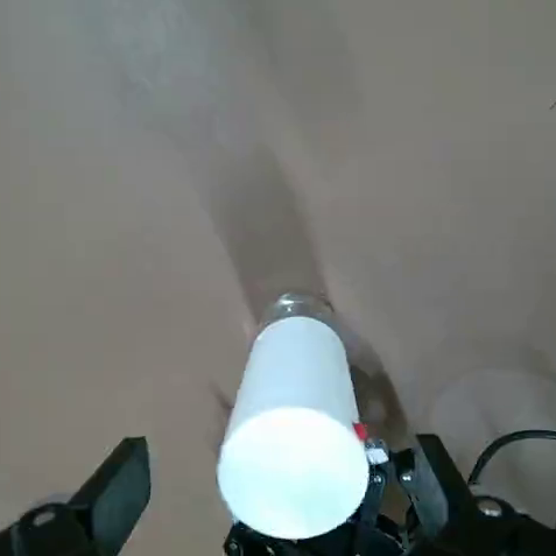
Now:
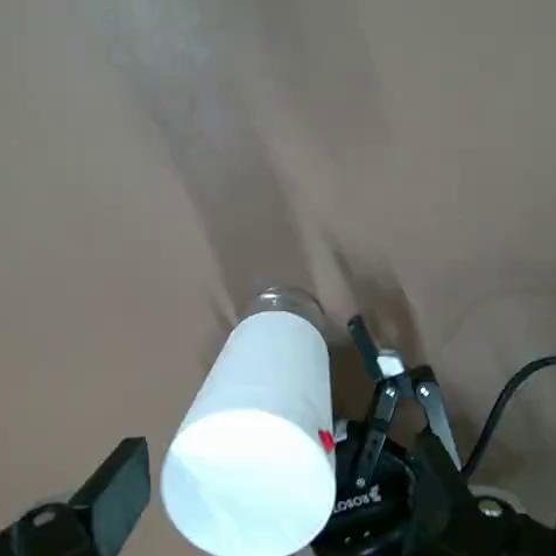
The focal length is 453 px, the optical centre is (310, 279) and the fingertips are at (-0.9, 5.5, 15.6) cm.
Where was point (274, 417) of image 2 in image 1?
[316, 414]
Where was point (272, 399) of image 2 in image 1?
[311, 397]
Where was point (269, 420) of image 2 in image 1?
[313, 417]
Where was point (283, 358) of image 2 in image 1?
[312, 359]
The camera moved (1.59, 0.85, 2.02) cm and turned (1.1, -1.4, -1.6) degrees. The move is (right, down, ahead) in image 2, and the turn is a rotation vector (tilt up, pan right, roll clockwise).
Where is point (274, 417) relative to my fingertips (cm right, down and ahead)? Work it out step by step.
Match in image 1: (316, 414)
Lens distortion: small
Without the rotation = (316, 414) rotated by (-1.1, 1.4, 1.6) degrees = (323, 424)
Parallax in x = 323 - 274 = 49 px
Pixels from centre = 323 - 310 = 13 px
Depth = (focal length · move right - pixels from centre · move ahead) / parallax = (453 · 1.59 - 13 · 2.02) / 49 = (720.27 - 26.26) / 49 = 694.01 / 49 = 14.2 cm
Right of the camera = (x - centre x) · depth / focal length = (274 - 310) · 14.2 / 453 = -1.1 cm
Down from the camera = (y - centre y) · depth / focal length = (417 - 279) · 14.2 / 453 = 4.3 cm
From the fingertips = (right, down, depth) - fingertips = (-1.1, 4.3, 14.2) - (-0.9, 5.5, 15.6) = (-0.2, -1.2, -1.4) cm
Between the fingers? maybe
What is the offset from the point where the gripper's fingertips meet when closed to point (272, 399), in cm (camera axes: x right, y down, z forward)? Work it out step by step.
Match in image 1: (311, 397)
Lens distortion: small
Without the rotation = (311, 397) rotated by (-1.1, 1.4, 1.6) degrees = (319, 407)
Parallax in x = 319 - 272 = 47 px
Pixels from centre = 319 - 310 = 9 px
Depth = (focal length · move right - pixels from centre · move ahead) / parallax = (453 · 1.59 - 9 · 2.02) / 47 = (720.27 - 18.18) / 47 = 702.09 / 47 = 14.9 cm
Right of the camera = (x - centre x) · depth / focal length = (272 - 310) · 14.9 / 453 = -1.2 cm
Down from the camera = (y - centre y) · depth / focal length = (399 - 279) · 14.9 / 453 = 3.9 cm
From the fingertips = (right, down, depth) - fingertips = (-1.2, 3.9, 14.9) - (-0.9, 5.5, 15.6) = (-0.3, -1.6, -0.7) cm
Between the fingers? maybe
